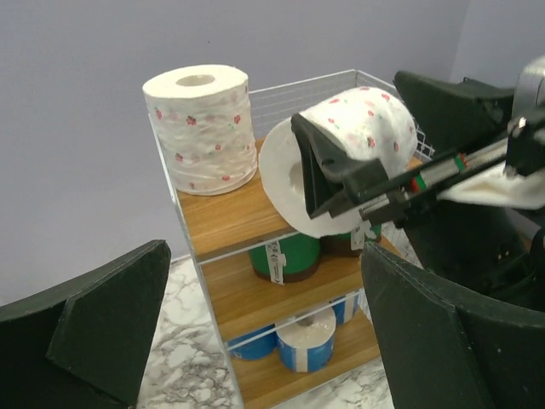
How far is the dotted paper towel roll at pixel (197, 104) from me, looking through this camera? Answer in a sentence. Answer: Judging by eye, the dotted paper towel roll at pixel (197, 104) is 31.7 centimeters from the camera.
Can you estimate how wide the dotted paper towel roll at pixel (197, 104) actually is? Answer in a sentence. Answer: The real width of the dotted paper towel roll at pixel (197, 104) is roughly 10.2 centimeters.
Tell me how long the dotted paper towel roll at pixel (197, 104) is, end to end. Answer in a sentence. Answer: The real-world length of the dotted paper towel roll at pixel (197, 104) comes to approximately 14.7 centimeters.
